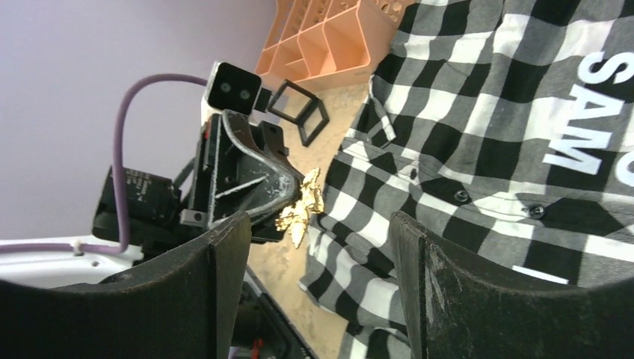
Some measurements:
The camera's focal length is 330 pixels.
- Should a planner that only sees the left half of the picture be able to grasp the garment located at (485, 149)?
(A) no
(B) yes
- (A) no
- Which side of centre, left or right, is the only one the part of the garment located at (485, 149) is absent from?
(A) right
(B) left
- (B) left
